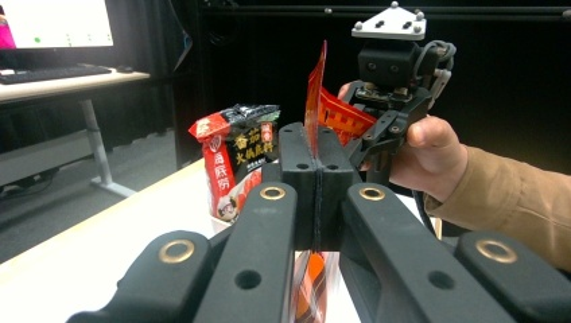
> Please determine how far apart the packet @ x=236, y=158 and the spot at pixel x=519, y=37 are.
Close to 91.8 cm.
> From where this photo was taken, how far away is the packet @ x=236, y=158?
Around 45.0 cm.
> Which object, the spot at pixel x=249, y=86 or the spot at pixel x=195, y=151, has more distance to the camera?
The spot at pixel x=195, y=151 sits farther back.
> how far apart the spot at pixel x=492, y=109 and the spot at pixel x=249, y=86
~99.3 cm
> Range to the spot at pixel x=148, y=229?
Roughly 49.7 cm.
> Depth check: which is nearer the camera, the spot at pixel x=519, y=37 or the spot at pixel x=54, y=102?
The spot at pixel x=519, y=37, it seems.
